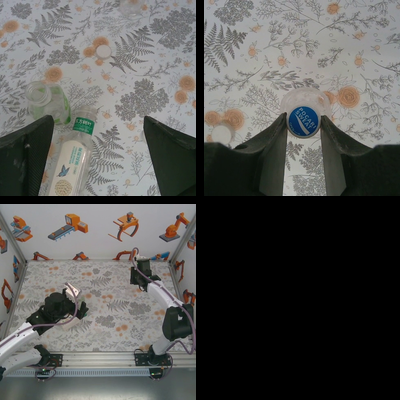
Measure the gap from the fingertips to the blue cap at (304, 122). 2.0 centimeters.
